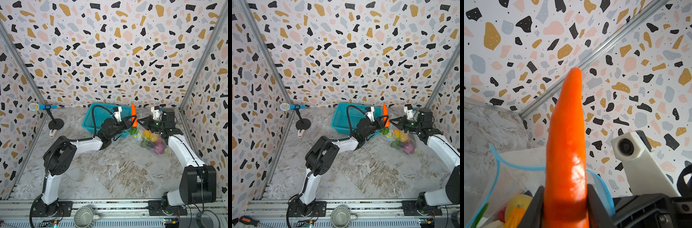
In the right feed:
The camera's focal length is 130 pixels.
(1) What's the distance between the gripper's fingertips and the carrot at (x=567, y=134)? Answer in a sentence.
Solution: The gap from the gripper tips to the carrot at (x=567, y=134) is around 0.047 m.
